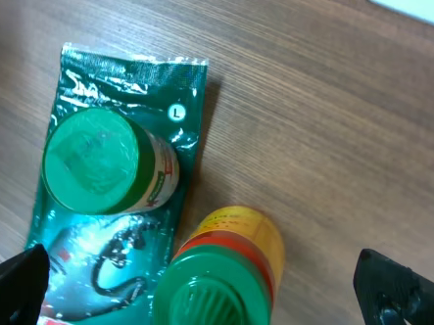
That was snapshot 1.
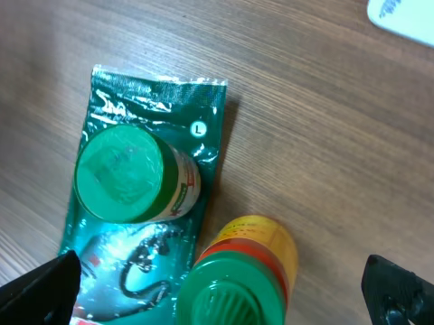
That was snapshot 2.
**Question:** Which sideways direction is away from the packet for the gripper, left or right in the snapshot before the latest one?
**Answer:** right

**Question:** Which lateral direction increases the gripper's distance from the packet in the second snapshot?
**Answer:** right

